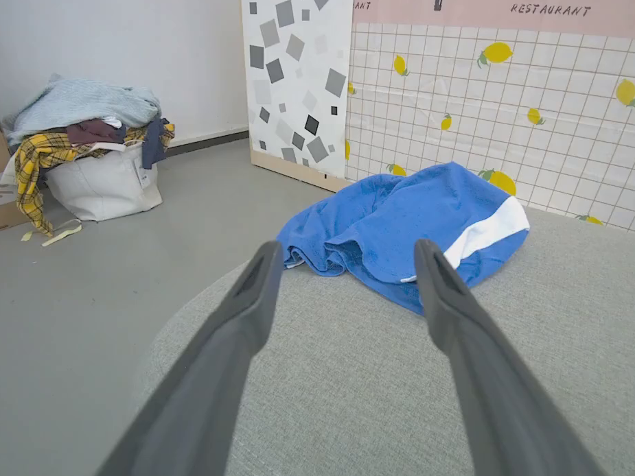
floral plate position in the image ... not in view
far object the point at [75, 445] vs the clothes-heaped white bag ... the clothes-heaped white bag
